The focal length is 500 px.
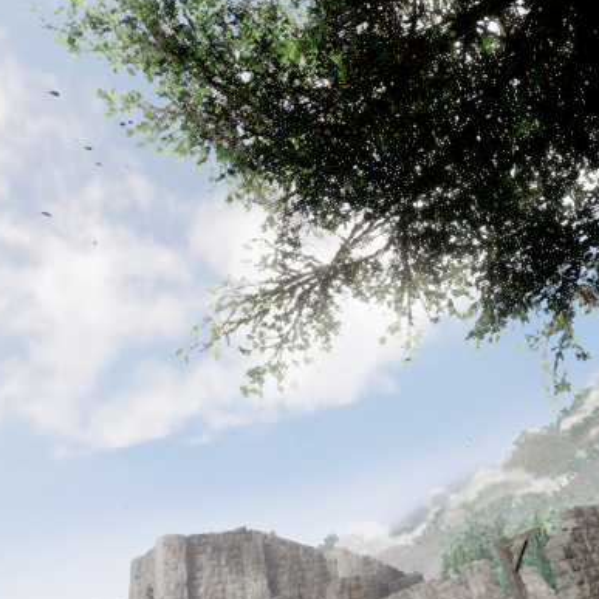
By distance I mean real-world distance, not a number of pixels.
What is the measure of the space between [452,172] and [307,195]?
52.7 inches

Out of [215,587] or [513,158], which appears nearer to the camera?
[513,158]

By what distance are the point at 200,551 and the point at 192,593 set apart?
2375 millimetres

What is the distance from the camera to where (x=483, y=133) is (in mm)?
4191

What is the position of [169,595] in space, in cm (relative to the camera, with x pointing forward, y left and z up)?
(2715, 706, -1649)

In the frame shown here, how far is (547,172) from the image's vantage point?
4.28m

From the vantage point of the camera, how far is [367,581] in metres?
33.4

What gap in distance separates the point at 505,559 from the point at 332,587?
252 inches

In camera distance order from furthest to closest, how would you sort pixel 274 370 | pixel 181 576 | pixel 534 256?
pixel 181 576, pixel 274 370, pixel 534 256

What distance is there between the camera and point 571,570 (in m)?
15.8

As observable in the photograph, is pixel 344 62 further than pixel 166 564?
No

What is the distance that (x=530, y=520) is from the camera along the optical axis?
32.2m

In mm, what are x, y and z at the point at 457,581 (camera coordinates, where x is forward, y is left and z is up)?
(27321, -9665, -17216)

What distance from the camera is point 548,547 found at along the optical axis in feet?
54.9

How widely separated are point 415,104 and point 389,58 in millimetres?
380

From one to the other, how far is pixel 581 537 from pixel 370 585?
20527 mm

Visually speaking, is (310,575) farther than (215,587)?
Yes

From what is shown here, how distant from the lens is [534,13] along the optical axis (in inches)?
121

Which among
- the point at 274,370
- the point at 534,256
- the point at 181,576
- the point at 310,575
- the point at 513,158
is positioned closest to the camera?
the point at 513,158

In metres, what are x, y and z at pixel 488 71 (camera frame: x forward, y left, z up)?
(3.45, -1.32, 1.55)

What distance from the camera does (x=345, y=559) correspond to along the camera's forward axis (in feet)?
142

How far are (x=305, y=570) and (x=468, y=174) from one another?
33953 mm

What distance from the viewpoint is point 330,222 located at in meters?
4.28
